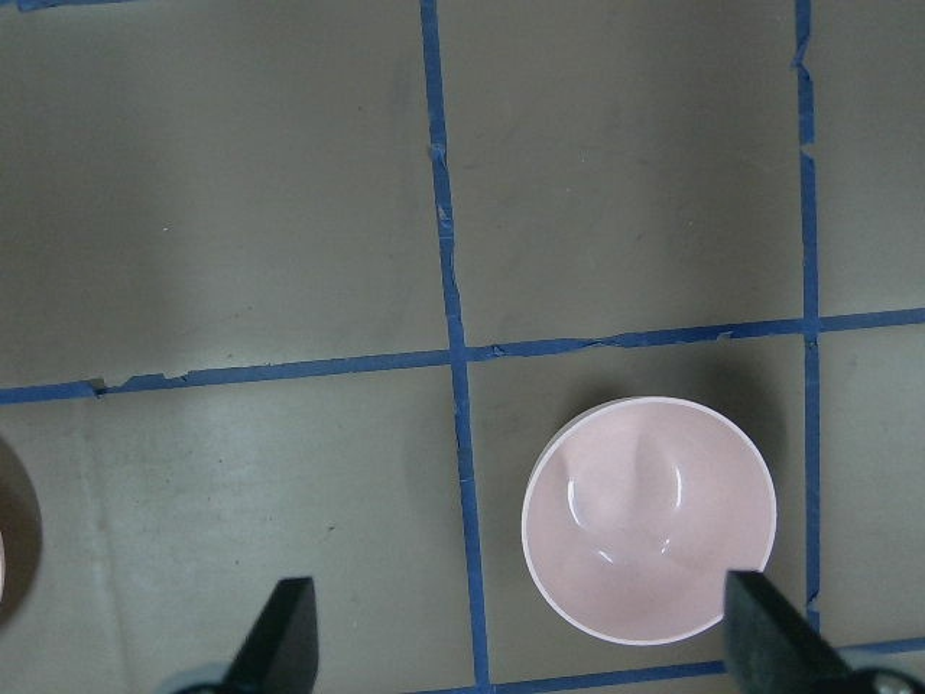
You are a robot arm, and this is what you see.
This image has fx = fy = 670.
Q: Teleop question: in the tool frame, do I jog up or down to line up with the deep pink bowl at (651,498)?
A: down
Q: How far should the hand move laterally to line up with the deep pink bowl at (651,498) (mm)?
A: 112 mm to the right
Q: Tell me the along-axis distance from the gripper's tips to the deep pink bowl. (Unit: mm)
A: 287 mm
